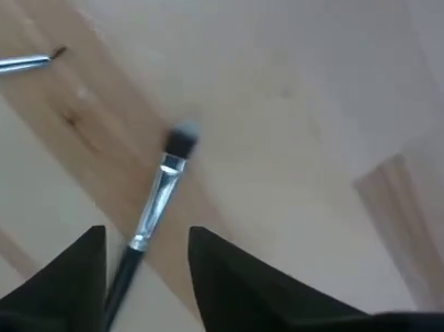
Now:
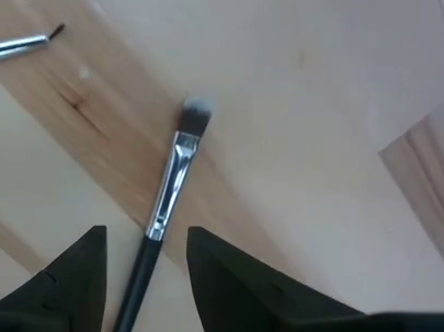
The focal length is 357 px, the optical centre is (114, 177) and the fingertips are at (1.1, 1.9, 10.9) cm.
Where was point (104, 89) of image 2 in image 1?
[99, 108]
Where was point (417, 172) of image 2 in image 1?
[387, 204]
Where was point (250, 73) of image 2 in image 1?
[236, 104]
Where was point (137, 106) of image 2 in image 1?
[129, 126]
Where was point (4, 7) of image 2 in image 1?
[10, 26]
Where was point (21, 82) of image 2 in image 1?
[21, 97]
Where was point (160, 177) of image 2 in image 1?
[146, 192]
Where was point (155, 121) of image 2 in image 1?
[144, 140]
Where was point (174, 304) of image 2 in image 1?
[154, 307]
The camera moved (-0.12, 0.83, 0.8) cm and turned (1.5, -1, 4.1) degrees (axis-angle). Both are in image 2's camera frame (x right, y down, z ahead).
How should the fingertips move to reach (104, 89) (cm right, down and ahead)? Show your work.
Same point in image 1: (99, 108)
Lens distortion: small
With the camera's turn undone = (99, 108) rotated by (-1.5, 1, -4.1) degrees = (101, 119)
Parallax in y = 119 - 89 = 30 px
Pixels from centre = 119 - 177 = -58 px
Depth = (focal length * move down - pixels from centre * move ahead) / parallax = (357 * 0.83 - (-58) * 0.8) / 30 = (296.31 - (-46.4)) / 30 = 342.71 / 30 = 11.4 cm
Right of the camera = (x - centre x) * depth / focal length = (104 - 114) * 11.4 / 357 = -0.3 cm
Down from the camera = (y - centre y) * depth / focal length = (89 - 177) * 11.4 / 357 = -2.8 cm
Offset = (right, down, depth) - fingertips = (-0.3, -2.8, 11.4) - (1.1, 1.9, 10.9) = (-1.4, -4.7, 0.5) cm
Is that point where the fingertips would close? no
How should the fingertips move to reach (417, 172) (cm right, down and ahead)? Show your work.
Same point in image 1: (387, 204)
Lens distortion: small
With the camera's turn undone = (387, 204) rotated by (-1.5, 1, -4.1) degrees = (399, 194)
Parallax in y = 194 - 172 = 22 px
Pixels from centre = 194 - 177 = 17 px
Depth = (focal length * move down - pixels from centre * move ahead) / parallax = (357 * 0.83 - 17 * 0.8) / 22 = (296.31 - 13.6) / 22 = 282.71 / 22 = 12.9 cm
Right of the camera = (x - centre x) * depth / focal length = (417 - 114) * 12.9 / 357 = 10.9 cm
Down from the camera = (y - centre y) * depth / focal length = (172 - 177) * 12.9 / 357 = -0.2 cm
Offset = (right, down, depth) - fingertips = (10.9, -0.2, 12.9) - (1.1, 1.9, 10.9) = (9.8, -2.1, 2.0) cm
Is that point where the fingertips would close? no
